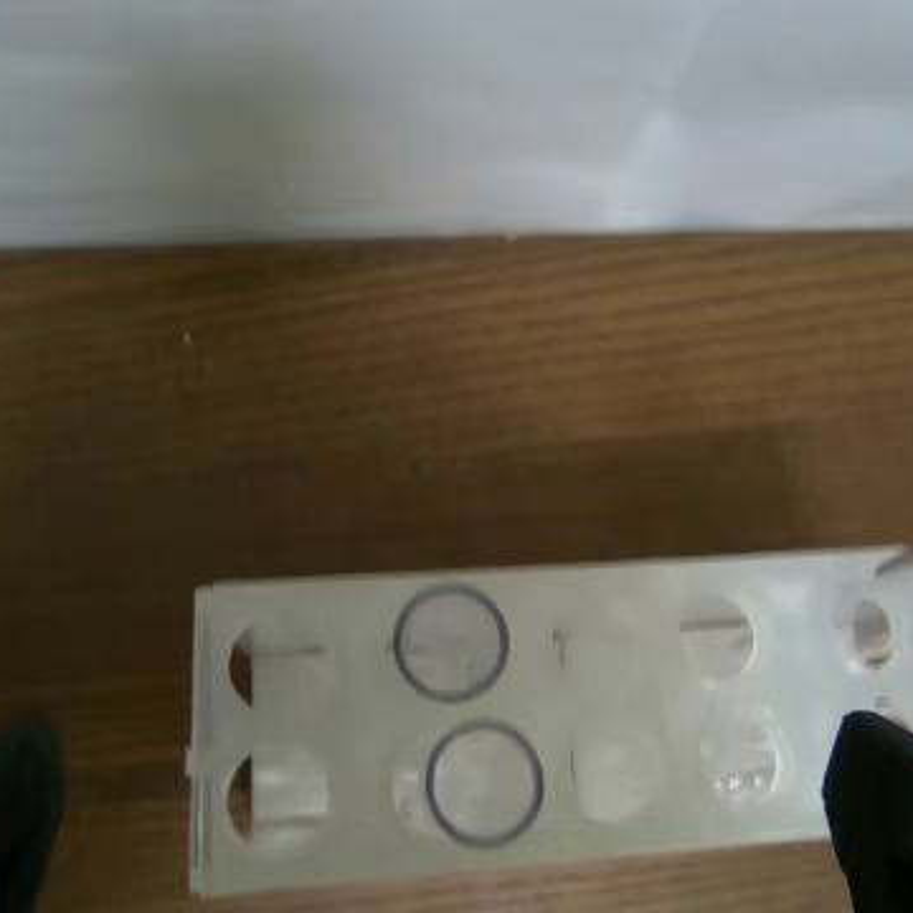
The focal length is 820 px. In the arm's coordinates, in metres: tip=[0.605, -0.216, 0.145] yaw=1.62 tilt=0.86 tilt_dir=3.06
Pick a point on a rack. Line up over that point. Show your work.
Rack: pixel (632, 736)
Where the gripper would land: (411, 772)
Error right in the image ≈ 0.041 m
Error up in the image ≈ 0.008 m
Image right, in the arm's axes = (cos(yaw), sin(yaw)) = (cos(1.62), sin(1.62)) = (-0.049, 0.999)
Image up, in the arm's axes = (-sin(yaw), cos(yaw)) = (-0.999, -0.049)
Move = error right · image right + error up · image up = 0.041 · (-0.049, 0.999) + 0.008 · (-0.999, -0.049) = (-0.010, 0.041) m
New position = tip + move = (0.605, -0.216) + (-0.010, 0.041) = (0.595, -0.175) m
Length of the move = √((-0.010)² + 0.041²) = 0.042 m
Lined up already (within 0.02 m)? 0.042 ≥ 0.02, so no
